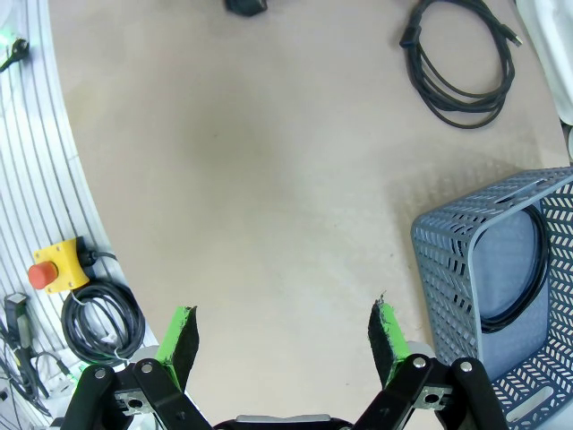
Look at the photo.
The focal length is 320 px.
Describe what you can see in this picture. Your two black gripper fingers with green on them reach over a tan surface, with a blue-grey perforated basket and a coiled black cable on the right, and a yellow box with a red button and more black cables on the left.
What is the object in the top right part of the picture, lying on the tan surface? A coiled black cable
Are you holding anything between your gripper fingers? No, your gripper fingers are open with nothing between them.
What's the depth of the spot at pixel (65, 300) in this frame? 0.437 metres.
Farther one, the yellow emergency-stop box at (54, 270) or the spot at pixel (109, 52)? The yellow emergency-stop box at (54, 270).
